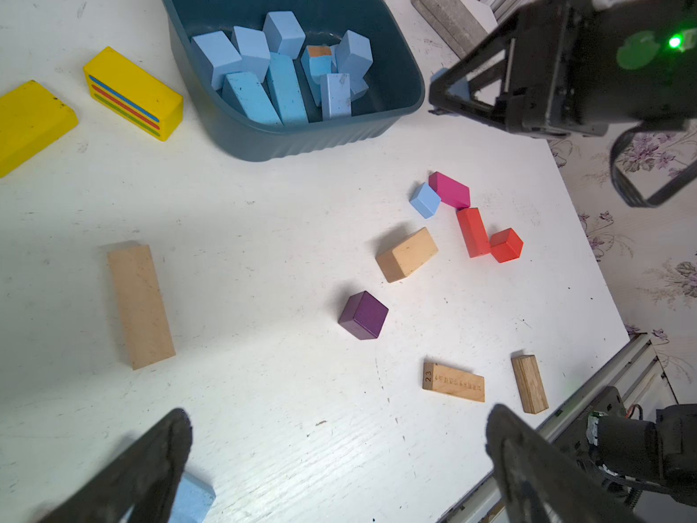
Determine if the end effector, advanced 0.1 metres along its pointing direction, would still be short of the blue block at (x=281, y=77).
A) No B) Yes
B
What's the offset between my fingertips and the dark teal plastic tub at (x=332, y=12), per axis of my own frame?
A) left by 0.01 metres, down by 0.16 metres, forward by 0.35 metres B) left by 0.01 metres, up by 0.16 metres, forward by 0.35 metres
B
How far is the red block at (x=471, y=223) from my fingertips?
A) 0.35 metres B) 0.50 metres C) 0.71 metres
A
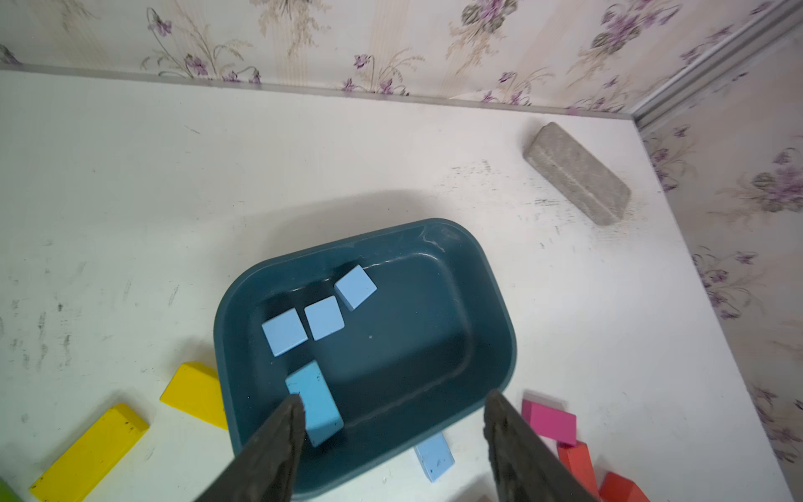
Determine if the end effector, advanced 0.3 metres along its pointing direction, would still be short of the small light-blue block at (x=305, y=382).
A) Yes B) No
B
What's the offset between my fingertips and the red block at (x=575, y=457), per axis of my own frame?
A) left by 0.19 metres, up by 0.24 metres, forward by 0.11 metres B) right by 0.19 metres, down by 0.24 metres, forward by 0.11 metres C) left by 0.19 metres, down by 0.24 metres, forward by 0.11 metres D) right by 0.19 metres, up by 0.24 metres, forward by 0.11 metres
B
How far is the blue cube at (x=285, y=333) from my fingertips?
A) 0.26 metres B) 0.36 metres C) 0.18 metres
C
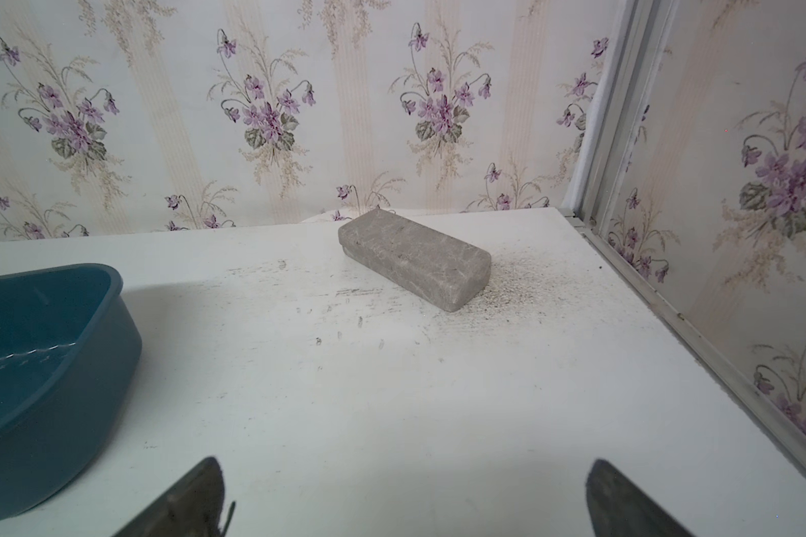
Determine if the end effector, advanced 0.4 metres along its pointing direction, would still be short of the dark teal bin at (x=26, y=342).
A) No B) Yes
A
